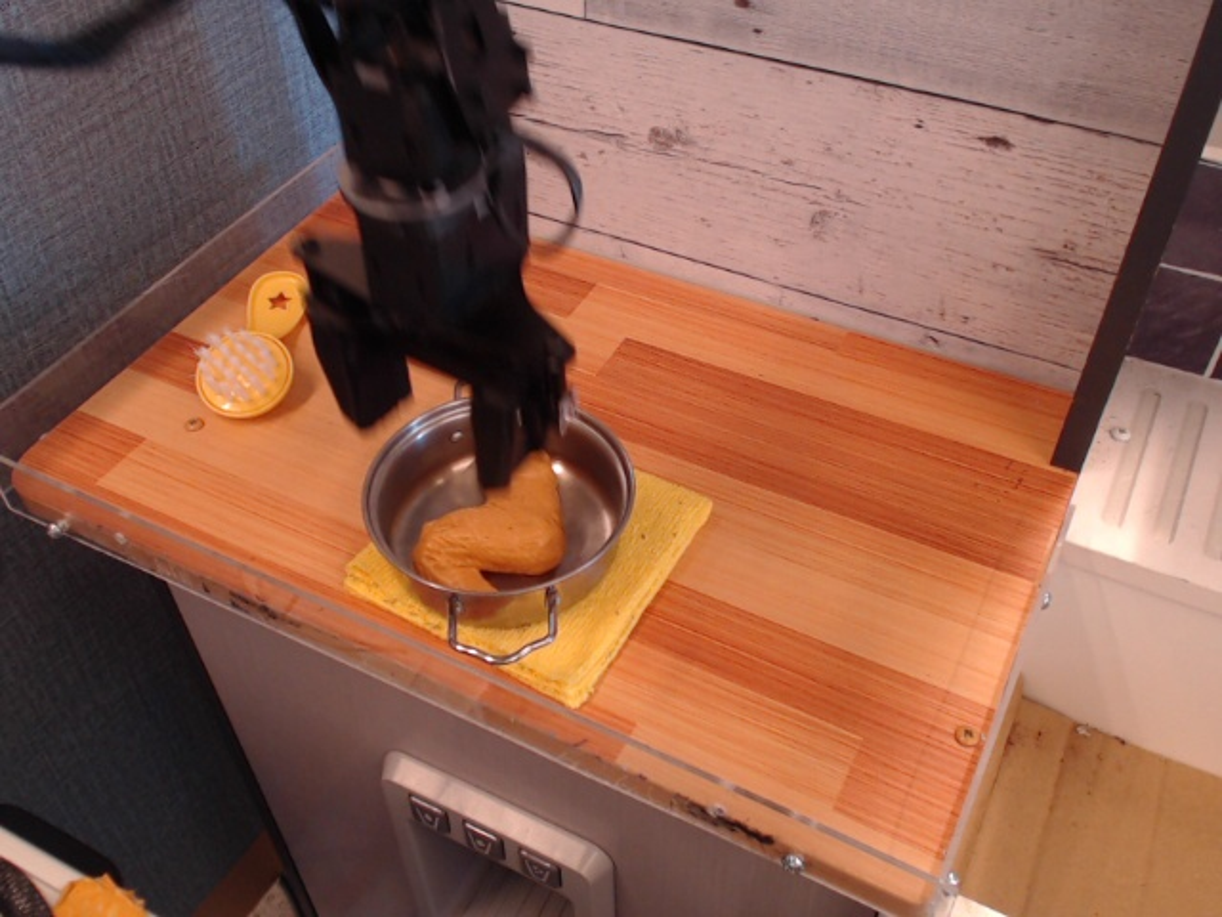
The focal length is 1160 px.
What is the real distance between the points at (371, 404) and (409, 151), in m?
0.119
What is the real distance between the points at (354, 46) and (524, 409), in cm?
11.3
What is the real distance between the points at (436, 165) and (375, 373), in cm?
10.7
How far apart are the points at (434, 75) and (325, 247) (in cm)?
9.5
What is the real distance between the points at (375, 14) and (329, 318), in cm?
9.8
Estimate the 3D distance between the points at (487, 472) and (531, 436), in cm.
2.2
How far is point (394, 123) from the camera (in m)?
0.295
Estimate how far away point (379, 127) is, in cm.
29.8
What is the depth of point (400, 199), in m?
0.306
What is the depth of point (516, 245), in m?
0.358
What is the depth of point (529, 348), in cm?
33.5
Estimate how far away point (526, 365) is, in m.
0.345
